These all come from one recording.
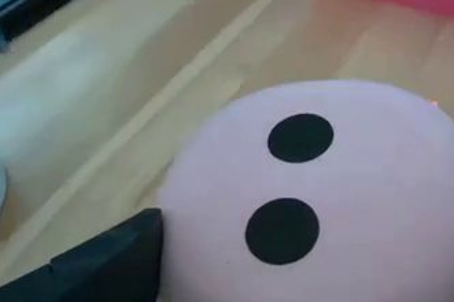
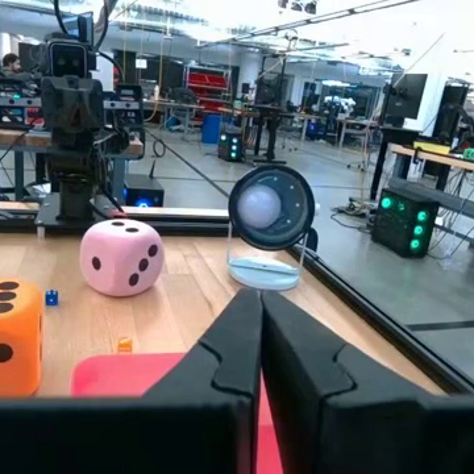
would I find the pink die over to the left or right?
Left.
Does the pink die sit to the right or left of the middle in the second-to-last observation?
Right.
